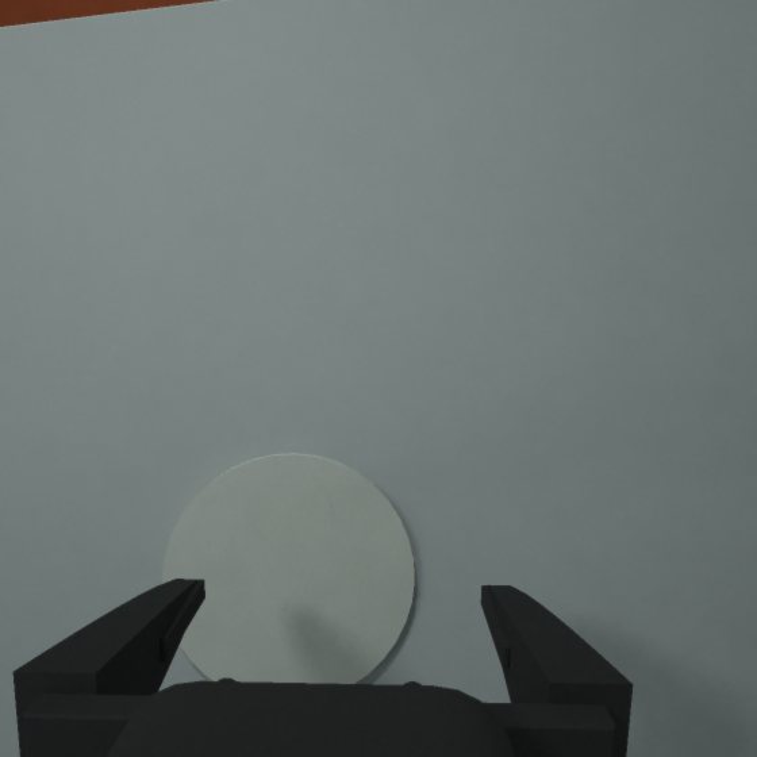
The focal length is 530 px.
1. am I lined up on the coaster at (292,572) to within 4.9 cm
Yes.
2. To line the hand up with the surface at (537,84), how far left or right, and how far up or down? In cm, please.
Right: 7 cm, up: 17 cm.
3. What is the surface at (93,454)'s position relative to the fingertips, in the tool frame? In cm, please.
Left: 10 cm, up: 3 cm, forward: 4 cm.
